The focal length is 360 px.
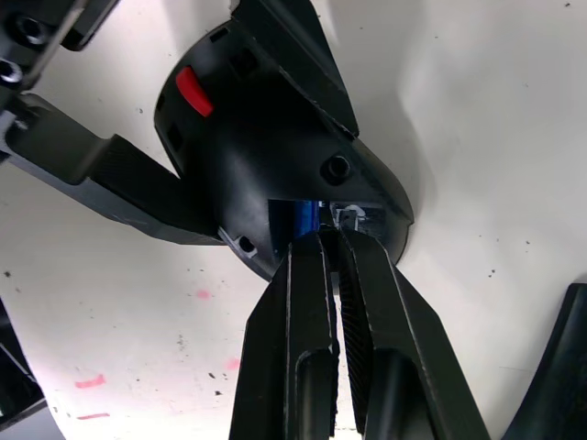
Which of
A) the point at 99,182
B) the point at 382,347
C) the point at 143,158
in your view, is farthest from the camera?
the point at 143,158

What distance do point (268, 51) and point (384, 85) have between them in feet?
0.169

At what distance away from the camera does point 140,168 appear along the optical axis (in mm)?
111

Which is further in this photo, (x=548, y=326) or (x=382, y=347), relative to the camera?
(x=548, y=326)

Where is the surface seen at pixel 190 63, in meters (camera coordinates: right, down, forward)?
(-0.033, -0.049, 0.117)

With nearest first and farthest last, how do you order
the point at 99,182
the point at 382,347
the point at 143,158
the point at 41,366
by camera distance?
the point at 382,347
the point at 99,182
the point at 143,158
the point at 41,366

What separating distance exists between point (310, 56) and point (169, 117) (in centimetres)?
5.6

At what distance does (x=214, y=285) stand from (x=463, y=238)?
10.9cm

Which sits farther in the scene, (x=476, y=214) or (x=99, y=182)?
(x=476, y=214)

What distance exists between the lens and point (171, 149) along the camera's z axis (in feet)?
0.413

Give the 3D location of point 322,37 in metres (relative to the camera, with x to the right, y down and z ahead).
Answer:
(0.008, -0.046, 0.092)

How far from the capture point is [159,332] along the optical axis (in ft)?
0.609

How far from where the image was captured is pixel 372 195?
0.346 feet

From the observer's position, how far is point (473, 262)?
132mm

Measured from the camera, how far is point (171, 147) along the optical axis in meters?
0.125

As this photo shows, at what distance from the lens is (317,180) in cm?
10.7

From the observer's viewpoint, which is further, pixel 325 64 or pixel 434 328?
pixel 325 64

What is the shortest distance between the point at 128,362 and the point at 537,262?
0.203 m

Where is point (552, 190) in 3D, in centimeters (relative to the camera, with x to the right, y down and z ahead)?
(8.8, -0.8, 11.9)

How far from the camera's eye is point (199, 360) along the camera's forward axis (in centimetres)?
18.4

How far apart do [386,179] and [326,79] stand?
0.115ft

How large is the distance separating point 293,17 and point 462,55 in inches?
2.46

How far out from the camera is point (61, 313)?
0.202m
